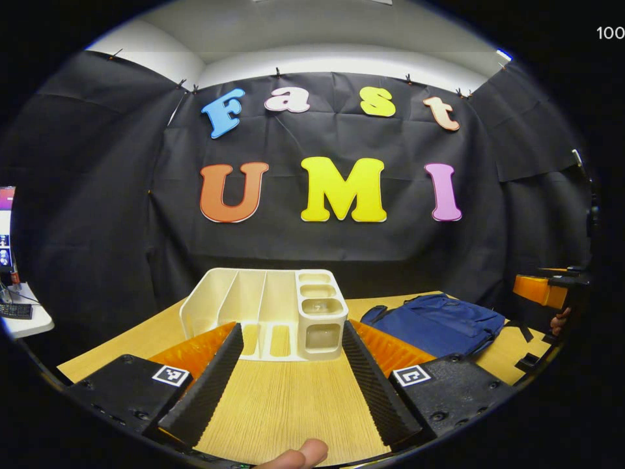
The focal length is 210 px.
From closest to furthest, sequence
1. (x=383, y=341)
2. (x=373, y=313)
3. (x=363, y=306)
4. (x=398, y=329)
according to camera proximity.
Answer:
(x=383, y=341)
(x=398, y=329)
(x=373, y=313)
(x=363, y=306)

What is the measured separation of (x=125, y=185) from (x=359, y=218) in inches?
39.21

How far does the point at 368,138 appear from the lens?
796 mm

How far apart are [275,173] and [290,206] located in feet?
0.561

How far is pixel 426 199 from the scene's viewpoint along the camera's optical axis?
76.6 cm

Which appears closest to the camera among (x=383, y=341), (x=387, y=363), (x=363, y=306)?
(x=387, y=363)

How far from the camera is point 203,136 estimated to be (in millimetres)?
784

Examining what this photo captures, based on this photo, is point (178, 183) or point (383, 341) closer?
point (383, 341)

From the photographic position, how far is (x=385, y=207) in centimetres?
78.7

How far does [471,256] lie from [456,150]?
54.7 cm

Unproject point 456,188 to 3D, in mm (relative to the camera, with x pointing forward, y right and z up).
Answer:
(726, 640, 230)

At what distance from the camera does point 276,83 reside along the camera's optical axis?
827 mm

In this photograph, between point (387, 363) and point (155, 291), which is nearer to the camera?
point (387, 363)

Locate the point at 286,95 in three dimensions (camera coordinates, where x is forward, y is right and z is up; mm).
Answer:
(820, -115, 808)

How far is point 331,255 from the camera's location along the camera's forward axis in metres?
0.774

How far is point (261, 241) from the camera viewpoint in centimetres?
76.8

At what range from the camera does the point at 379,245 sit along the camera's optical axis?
0.782 metres

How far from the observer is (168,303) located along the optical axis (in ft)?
2.382

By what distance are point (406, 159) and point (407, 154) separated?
2.8 cm

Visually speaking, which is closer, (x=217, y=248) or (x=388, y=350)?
(x=388, y=350)

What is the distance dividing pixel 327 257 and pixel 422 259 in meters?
0.412

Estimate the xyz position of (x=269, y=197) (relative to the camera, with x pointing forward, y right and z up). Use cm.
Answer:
(78.3, -16.6, 16.7)

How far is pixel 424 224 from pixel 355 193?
324mm
